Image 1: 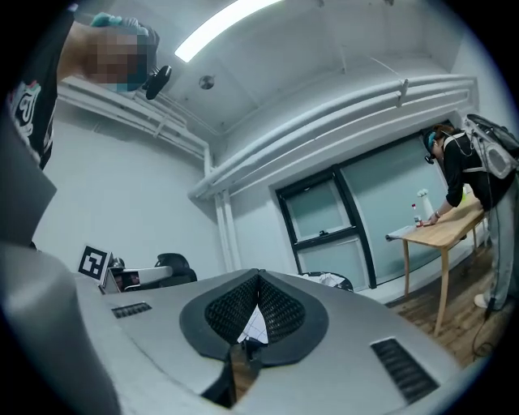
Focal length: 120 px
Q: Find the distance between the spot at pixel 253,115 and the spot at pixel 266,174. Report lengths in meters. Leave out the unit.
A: 1.12
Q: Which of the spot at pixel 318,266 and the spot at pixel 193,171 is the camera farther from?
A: spot at pixel 193,171
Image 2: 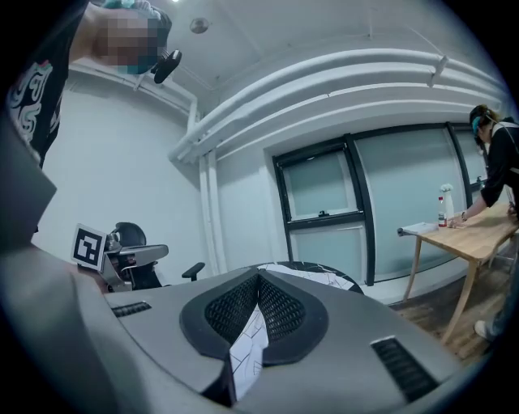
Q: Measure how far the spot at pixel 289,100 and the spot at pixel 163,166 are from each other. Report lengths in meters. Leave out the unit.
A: 1.55
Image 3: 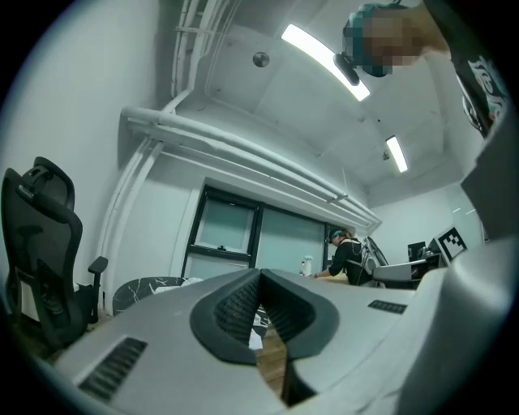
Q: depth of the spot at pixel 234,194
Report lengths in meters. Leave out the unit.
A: 1.80
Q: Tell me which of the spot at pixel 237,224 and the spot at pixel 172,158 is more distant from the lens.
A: spot at pixel 237,224
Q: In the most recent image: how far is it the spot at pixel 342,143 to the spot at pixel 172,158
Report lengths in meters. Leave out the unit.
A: 3.04
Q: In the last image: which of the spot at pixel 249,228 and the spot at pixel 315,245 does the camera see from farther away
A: spot at pixel 315,245
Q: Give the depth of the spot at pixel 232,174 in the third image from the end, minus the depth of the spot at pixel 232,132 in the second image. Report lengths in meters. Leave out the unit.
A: 0.39
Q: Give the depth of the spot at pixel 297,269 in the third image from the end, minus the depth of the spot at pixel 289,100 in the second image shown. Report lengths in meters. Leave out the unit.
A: 0.69
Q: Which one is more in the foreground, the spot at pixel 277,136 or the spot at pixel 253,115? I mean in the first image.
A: spot at pixel 277,136
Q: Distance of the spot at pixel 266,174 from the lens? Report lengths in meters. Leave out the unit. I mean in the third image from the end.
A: 1.66
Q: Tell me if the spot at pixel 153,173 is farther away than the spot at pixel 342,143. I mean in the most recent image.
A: no
